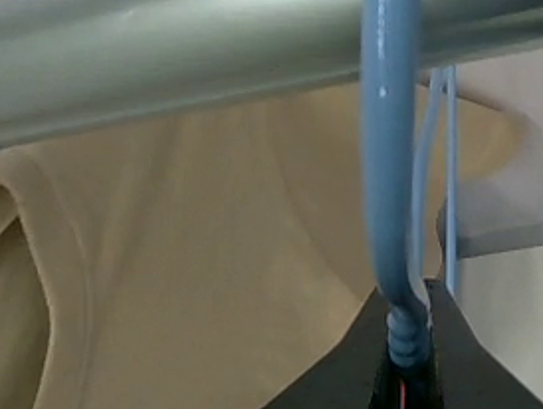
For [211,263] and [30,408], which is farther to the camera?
[211,263]

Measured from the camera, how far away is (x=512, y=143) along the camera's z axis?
0.48 m

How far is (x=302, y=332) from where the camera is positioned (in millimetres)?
406

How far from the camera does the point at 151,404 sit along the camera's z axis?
1.138 ft

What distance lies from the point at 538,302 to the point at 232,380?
292mm

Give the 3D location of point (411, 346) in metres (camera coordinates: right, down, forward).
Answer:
(0.019, 0.019, 0.103)

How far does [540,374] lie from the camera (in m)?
0.54

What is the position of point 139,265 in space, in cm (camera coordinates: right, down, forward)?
(-5.3, 2.5, 33.9)

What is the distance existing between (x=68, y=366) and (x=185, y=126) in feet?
0.36

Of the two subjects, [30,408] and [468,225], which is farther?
[468,225]

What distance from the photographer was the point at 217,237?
369mm

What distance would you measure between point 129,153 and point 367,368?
246mm

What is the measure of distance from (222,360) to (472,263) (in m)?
0.31

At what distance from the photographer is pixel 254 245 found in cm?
38.4

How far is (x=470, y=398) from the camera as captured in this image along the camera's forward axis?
3.38 inches

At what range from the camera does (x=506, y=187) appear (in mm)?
552

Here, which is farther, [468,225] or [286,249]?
[468,225]
